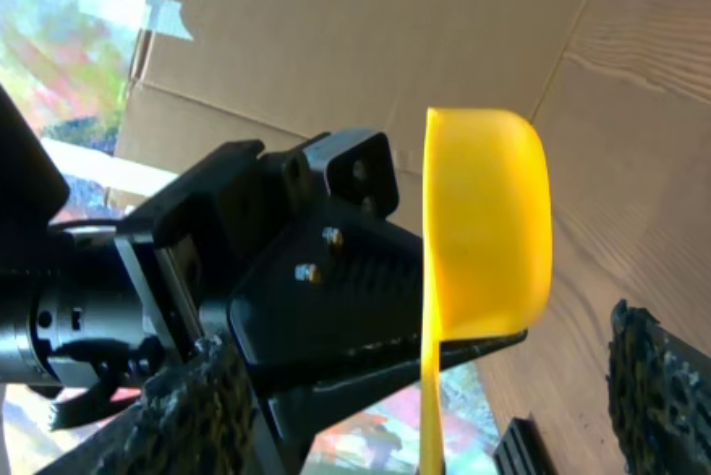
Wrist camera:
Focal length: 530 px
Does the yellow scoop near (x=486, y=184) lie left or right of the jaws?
right
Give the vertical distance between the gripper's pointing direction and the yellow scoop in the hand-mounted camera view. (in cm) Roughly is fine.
2 up
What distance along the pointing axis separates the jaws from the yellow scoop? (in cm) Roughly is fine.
4
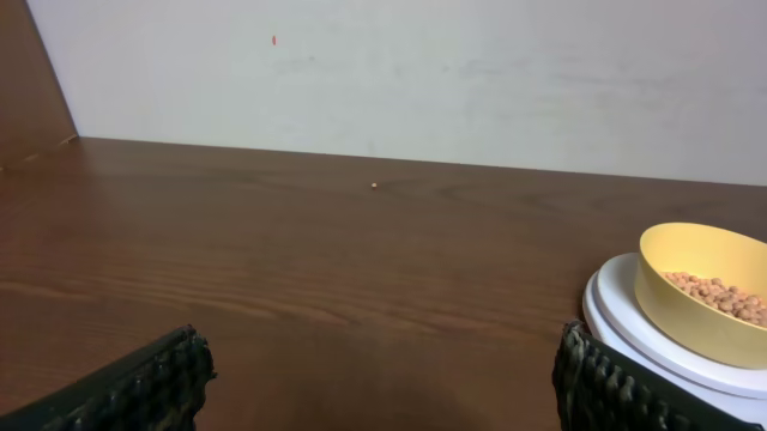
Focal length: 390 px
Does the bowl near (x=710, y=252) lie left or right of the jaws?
right
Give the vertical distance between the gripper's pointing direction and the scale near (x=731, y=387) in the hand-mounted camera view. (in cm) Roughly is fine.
13 down
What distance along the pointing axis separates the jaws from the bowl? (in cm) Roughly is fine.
20
